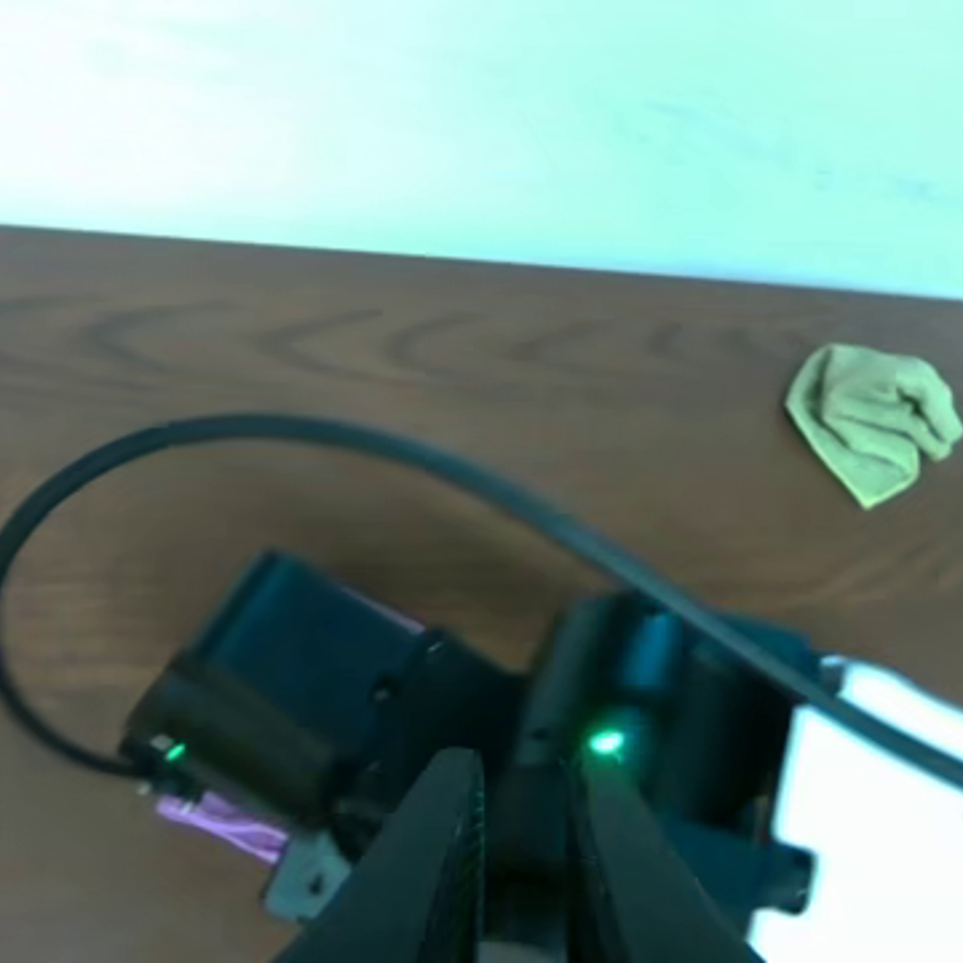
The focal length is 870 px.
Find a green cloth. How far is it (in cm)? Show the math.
Position in the image: (870, 405)
Opposite edges: (825, 348), (919, 465)
Apparent size = √((919 - 825)² + (465 - 348)²) = 150 px
True size ≈ 12.9 cm
Depth = focal length · true size / apparent size = 870 · 12.9 / 150 = 74.8 cm
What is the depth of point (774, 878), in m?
0.158
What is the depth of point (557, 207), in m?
0.737
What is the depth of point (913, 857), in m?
0.158
